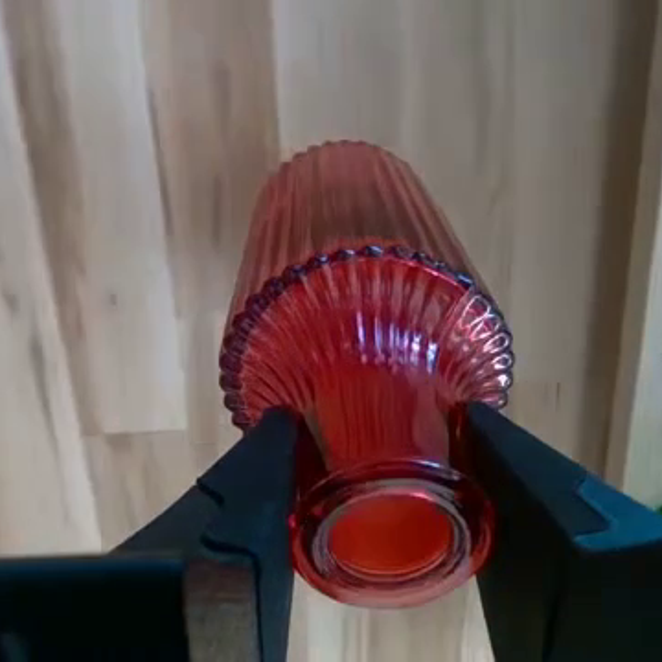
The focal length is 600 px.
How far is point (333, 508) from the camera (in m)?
0.08
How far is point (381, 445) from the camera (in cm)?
8.3
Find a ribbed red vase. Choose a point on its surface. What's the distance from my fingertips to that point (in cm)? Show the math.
Where the fingertips would meet: pixel (377, 433), depth ≈ 10.9 cm
Ribbed red vase: pixel (366, 342), depth ≈ 10.0 cm
Ahead = object depth - fingertip depth = 10.0 - 10.9 = -0.9 cm
Right of the fingertips ≈ -0.3 cm
Down from the fingertips ≈ -1.7 cm
Straight-line distance = sqrt(ahead^2 + right^2 + down^2) = sqrt((-0.9)^2 + (-0.3)^2 + (-1.7)^2) = 1.9 cm
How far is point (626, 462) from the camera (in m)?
0.22
